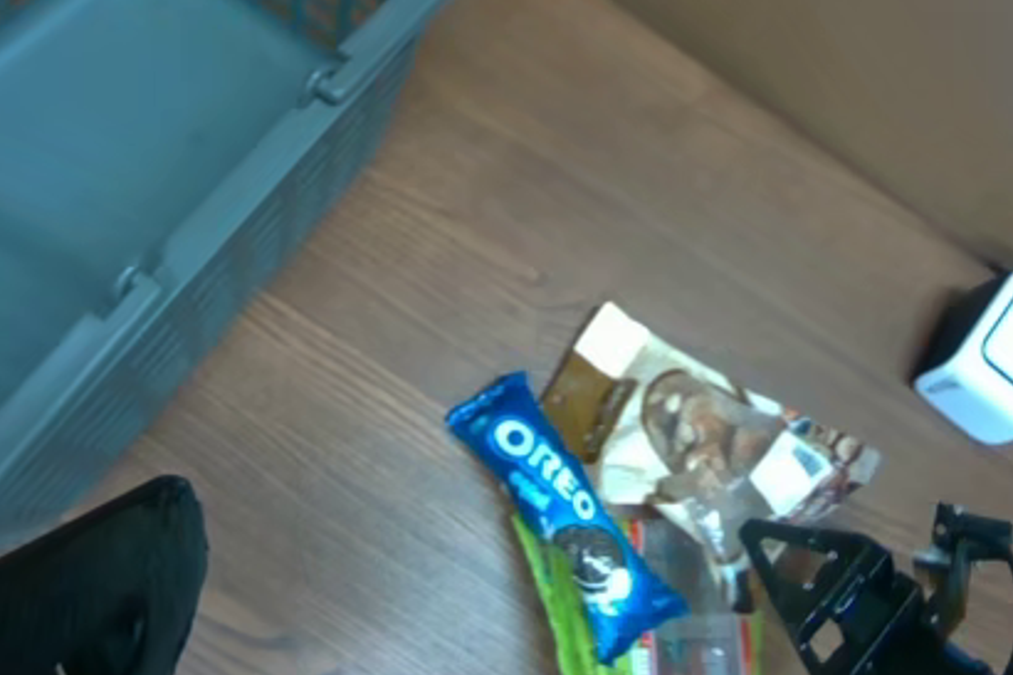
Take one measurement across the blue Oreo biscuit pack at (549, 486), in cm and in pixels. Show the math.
Physical span ~ 18.0 cm
Endpoints: (487, 390), (642, 631)
Span in pixels = sqrt((642 - 487)**2 + (631 - 390)**2) = 287 px
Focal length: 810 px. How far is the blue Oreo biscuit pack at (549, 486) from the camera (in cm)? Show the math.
Distance = focal length * physical span / span in pixels = 810 * 18.0 / 287 = 50.8 cm
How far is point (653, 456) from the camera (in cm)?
54.2
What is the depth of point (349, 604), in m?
0.492
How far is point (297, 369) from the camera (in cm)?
52.9
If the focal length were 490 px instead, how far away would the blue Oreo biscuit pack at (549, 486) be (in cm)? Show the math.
Distance = focal length * physical span / span in pixels = 490 * 18.0 / 287 = 30.7 cm
